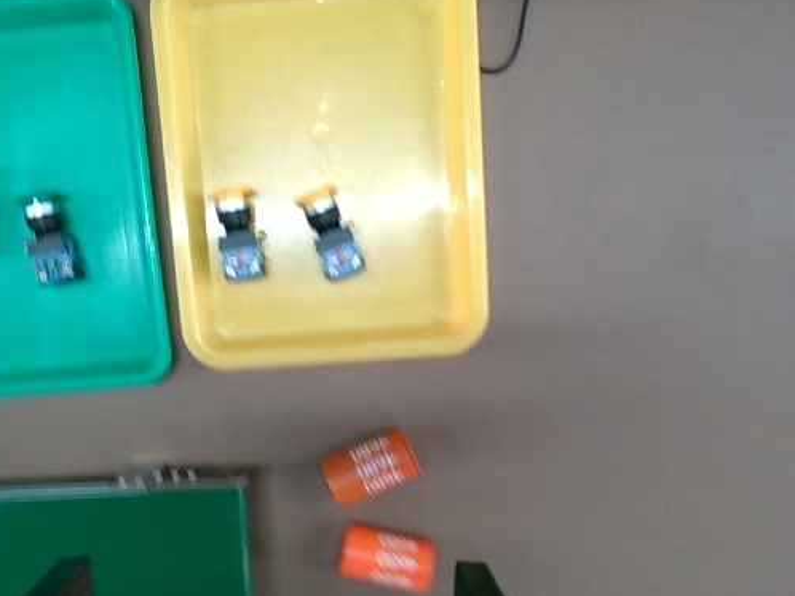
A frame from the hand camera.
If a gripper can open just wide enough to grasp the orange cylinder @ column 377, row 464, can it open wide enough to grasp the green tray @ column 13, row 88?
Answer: no
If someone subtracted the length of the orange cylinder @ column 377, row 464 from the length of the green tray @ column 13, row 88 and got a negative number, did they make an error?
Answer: yes
